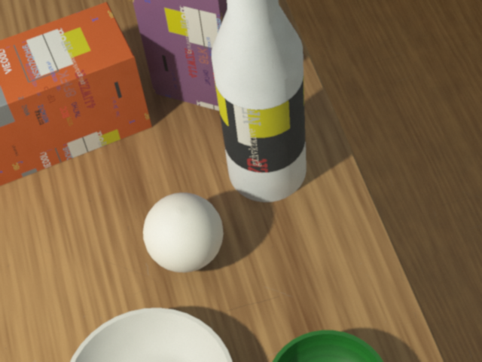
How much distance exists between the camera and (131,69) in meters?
0.72

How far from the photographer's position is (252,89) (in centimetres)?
62.4

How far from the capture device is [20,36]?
0.73 metres

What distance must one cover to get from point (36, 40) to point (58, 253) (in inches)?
6.27

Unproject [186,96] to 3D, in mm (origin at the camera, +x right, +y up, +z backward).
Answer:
(-44, 68, -787)

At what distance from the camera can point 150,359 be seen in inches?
26.39

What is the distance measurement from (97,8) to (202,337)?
0.26 m

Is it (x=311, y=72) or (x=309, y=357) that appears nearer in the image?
(x=309, y=357)

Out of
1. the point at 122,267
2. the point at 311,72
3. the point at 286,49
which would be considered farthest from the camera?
the point at 311,72

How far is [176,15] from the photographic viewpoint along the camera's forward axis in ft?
2.32

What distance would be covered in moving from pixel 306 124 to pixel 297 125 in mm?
98

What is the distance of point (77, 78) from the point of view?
0.70 m

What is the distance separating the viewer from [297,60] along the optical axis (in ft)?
2.06

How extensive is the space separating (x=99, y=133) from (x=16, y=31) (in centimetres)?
15.5

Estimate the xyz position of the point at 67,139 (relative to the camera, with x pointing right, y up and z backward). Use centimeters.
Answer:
(-13.4, 3.2, -75.2)

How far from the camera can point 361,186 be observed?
2.425 feet

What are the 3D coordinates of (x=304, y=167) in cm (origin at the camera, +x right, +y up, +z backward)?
(4.8, 1.1, -73.6)

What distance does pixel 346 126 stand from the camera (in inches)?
73.73

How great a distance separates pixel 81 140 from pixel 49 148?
26 millimetres

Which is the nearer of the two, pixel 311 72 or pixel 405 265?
pixel 311 72

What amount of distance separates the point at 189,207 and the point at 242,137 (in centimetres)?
6.1

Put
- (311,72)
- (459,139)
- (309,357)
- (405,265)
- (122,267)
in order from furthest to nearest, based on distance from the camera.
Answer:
(459,139), (405,265), (311,72), (122,267), (309,357)

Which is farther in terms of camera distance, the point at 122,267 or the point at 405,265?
the point at 405,265
